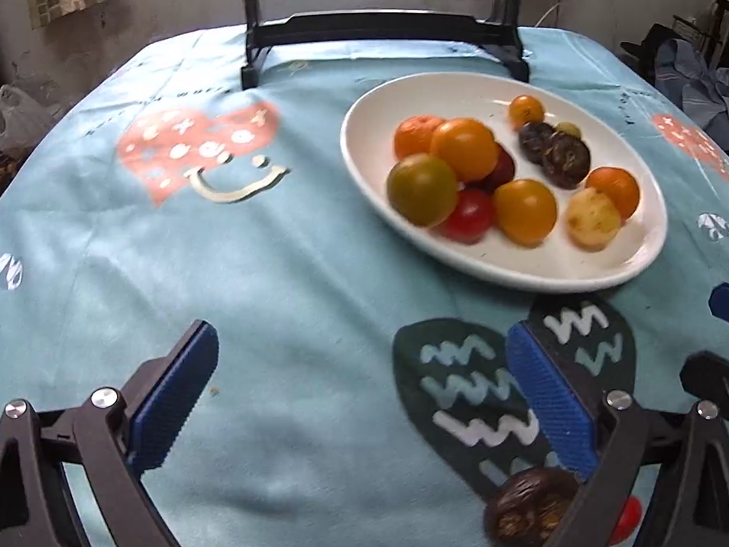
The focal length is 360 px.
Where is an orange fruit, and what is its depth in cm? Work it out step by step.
Location: (464, 144)
Endpoints: (442, 124), (492, 171)
Span in the image = sqrt((492 - 442)^2 + (171 - 124)^2) = 69 px
Real span ≈ 3.9 cm
Distance = focal length * real span / span in the image = 360 * 3.9 / 69 = 20.3 cm
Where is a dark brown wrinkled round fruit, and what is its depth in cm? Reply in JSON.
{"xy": [526, 510], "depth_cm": 9.5}
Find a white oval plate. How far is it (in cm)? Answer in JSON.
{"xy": [553, 267], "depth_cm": 19.9}
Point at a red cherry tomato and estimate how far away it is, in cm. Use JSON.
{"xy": [473, 216], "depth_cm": 20.0}
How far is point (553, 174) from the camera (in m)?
0.25
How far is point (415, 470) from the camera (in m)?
0.13
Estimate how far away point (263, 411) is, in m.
0.15
